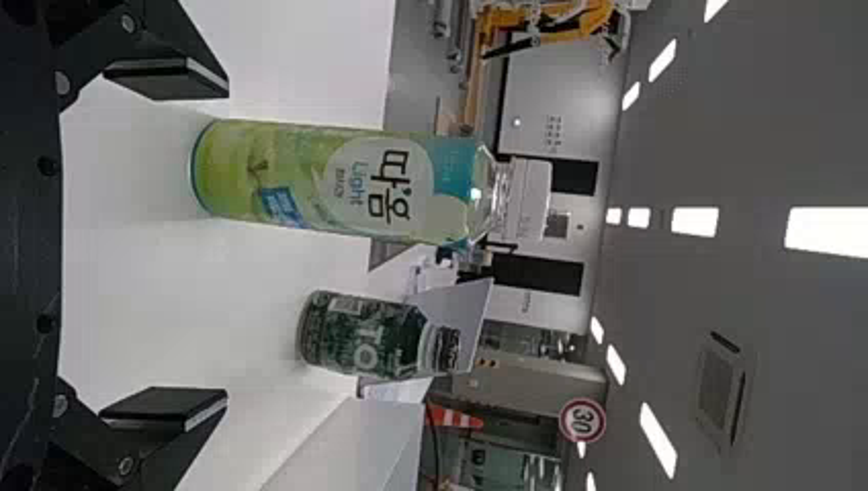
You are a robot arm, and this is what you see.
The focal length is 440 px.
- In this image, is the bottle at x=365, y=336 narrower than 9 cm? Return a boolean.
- True
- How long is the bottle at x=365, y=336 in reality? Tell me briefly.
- Tip to tip, the bottle at x=365, y=336 measures about 13.1 cm.
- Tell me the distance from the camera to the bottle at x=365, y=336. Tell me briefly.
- The depth of the bottle at x=365, y=336 is 35.4 cm.
